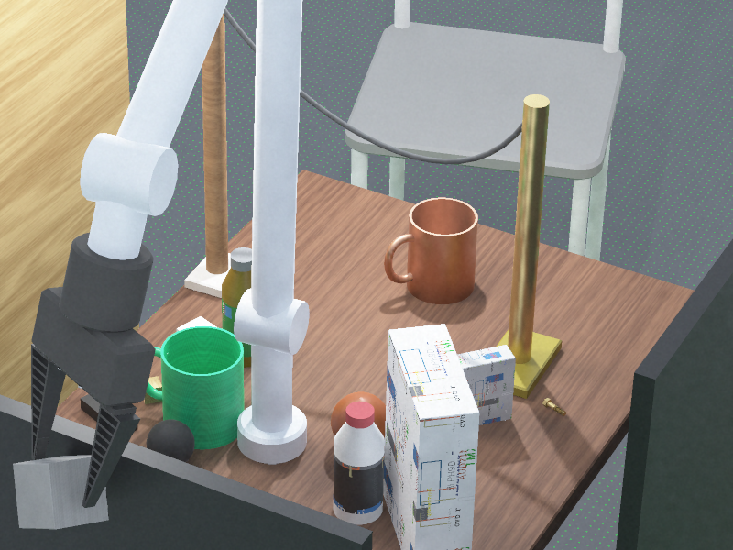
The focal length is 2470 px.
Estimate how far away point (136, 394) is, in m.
2.143
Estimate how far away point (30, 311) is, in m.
3.261
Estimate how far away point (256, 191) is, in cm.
257.3
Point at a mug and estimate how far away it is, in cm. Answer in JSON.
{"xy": [202, 383], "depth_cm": 270.8}
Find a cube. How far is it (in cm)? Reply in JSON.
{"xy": [55, 493], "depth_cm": 218.8}
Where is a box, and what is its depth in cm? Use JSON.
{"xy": [429, 441], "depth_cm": 247.3}
